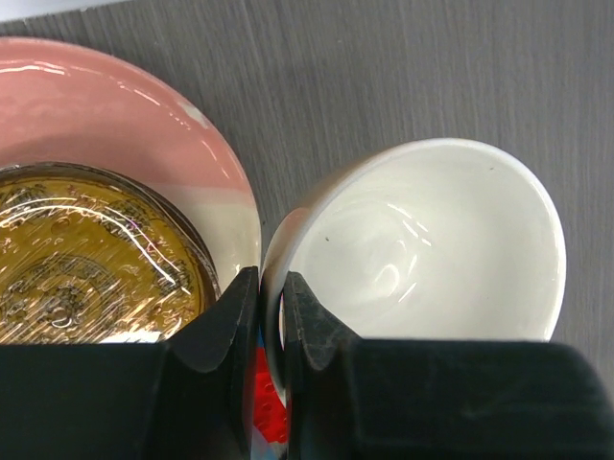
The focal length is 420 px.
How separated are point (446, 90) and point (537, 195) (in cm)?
16.7

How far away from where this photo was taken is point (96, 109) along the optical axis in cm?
18.8

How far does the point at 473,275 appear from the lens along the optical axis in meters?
0.178

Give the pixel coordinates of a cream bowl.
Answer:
(425,240)

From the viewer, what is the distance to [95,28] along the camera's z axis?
188mm

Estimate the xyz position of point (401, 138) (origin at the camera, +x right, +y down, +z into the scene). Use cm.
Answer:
(6.2, -6.1, 28.1)

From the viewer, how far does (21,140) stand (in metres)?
0.179

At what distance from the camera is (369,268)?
0.186 meters

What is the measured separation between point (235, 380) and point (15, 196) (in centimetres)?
15.7

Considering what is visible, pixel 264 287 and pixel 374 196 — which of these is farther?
pixel 374 196

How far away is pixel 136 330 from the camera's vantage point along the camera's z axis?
21.4 centimetres

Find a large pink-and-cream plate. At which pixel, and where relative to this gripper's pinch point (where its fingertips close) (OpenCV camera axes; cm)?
(59,105), offset (-9.9, -7.6, 3.2)

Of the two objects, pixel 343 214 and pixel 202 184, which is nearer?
pixel 343 214

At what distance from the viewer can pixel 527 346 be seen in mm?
36

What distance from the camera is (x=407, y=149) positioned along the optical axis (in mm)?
130

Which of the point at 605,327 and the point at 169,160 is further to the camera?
the point at 605,327

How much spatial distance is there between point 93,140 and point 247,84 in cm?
8.6

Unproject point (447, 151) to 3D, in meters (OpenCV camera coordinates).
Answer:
(0.045, -0.025, 0.137)

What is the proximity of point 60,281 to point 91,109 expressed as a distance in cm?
8.4
